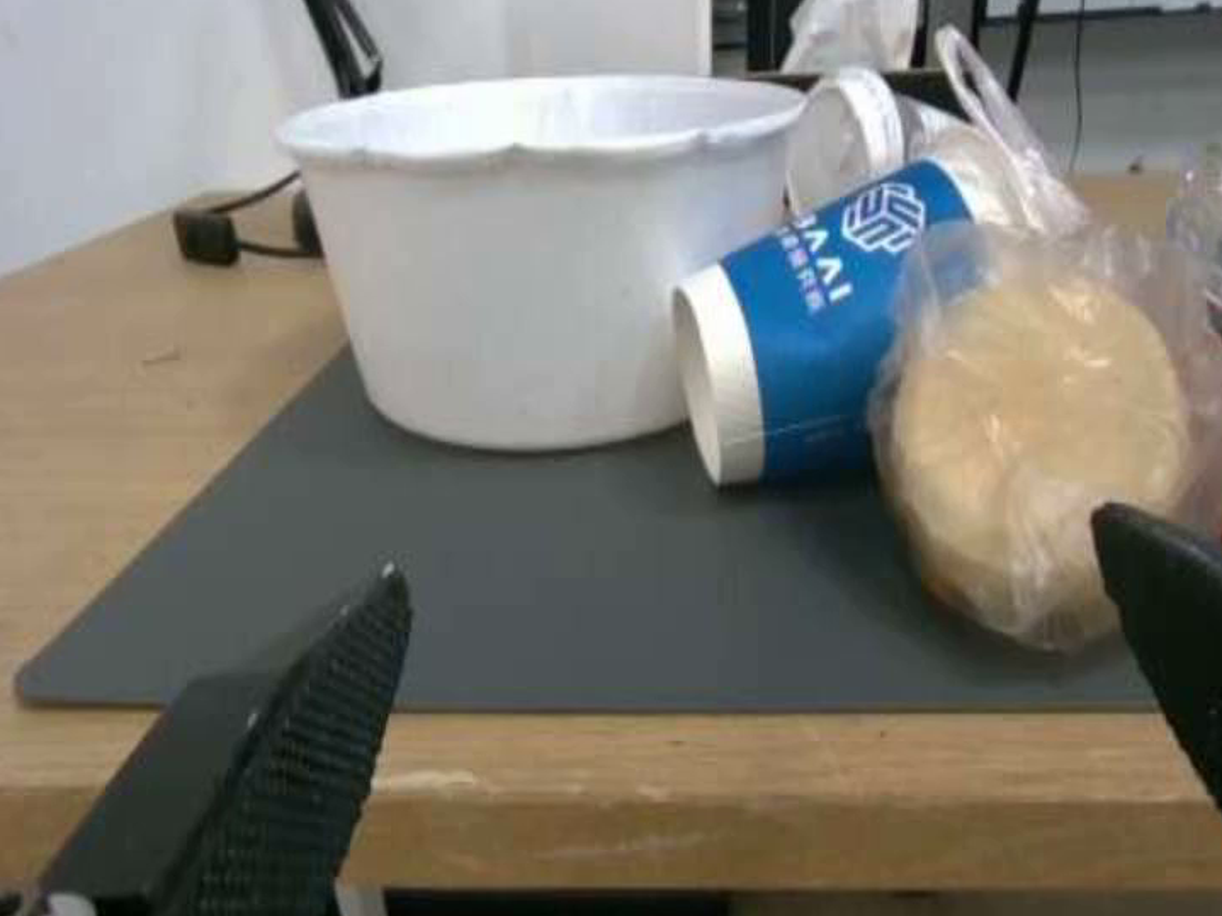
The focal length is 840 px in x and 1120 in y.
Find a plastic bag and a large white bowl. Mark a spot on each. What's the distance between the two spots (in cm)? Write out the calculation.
Plastic bag: pixel (855, 17), depth ≈ 68.8 cm
Large white bowl: pixel (515, 225), depth ≈ 28.3 cm
Gap in the image plane ≈ 30.5 cm
Depth gap = 68.8 − 28.3 = 40.5 cm
Total distance = √(gap in the image plane² + depth gap²) = √(30.5² + 40.5²) = 50.7 cm
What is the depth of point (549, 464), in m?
0.319
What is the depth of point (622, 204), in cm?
28.5
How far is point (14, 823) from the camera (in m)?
0.200
